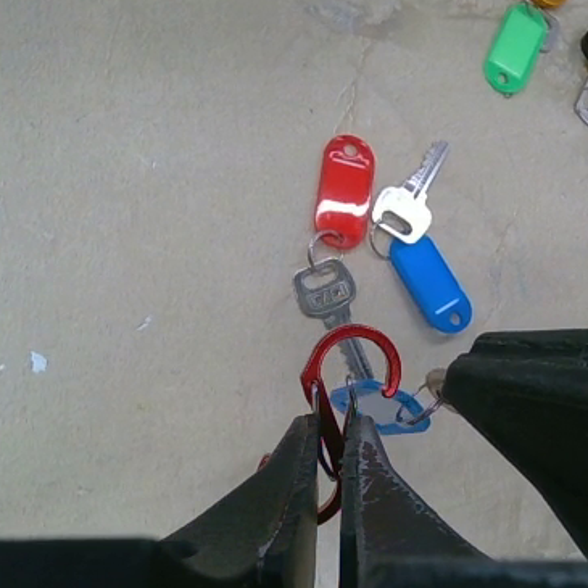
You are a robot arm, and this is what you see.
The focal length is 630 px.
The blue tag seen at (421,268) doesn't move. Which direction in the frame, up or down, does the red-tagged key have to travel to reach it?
Down.

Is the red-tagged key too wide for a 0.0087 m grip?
Yes.

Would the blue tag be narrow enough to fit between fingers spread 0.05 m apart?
Yes.

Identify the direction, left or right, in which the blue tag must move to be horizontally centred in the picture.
Left.

